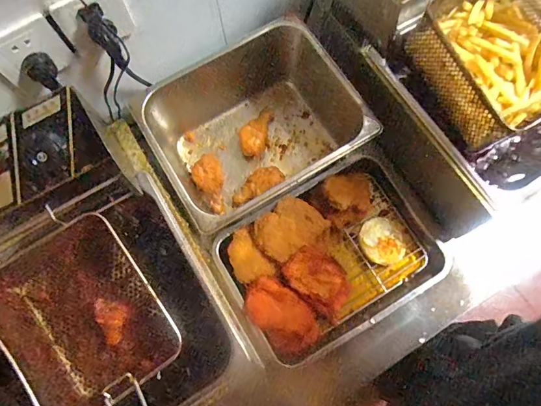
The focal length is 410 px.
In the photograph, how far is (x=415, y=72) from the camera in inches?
24.93

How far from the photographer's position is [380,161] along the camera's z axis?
2.337 feet

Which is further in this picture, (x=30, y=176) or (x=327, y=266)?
(x=327, y=266)

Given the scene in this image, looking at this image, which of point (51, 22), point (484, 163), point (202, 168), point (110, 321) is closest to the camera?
point (51, 22)

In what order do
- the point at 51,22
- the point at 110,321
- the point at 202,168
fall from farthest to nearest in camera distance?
1. the point at 202,168
2. the point at 110,321
3. the point at 51,22

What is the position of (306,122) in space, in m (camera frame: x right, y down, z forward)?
(0.070, -0.156, 0.795)

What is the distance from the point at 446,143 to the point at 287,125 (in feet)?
0.980

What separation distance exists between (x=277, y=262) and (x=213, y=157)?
0.225 meters

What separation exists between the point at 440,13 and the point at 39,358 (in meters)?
0.766

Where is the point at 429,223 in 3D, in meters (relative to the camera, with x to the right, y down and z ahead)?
(0.276, 0.036, 0.711)

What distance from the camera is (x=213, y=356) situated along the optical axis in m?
0.623

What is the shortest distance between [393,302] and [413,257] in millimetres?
87

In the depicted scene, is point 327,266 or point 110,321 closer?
point 110,321

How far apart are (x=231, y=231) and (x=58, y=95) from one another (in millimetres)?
330

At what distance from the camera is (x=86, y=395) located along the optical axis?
1.880 feet

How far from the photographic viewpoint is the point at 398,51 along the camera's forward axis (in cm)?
63.6

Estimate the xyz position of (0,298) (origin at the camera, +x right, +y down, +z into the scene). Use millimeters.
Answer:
(-378, 134, 575)

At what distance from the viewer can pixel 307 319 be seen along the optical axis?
0.665 m

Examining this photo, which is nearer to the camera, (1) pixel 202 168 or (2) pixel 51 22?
(2) pixel 51 22

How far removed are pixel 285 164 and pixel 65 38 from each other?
1.331 feet

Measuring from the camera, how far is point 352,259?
0.718 meters

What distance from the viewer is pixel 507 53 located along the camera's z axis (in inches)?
23.67

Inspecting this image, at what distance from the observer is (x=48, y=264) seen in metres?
0.598
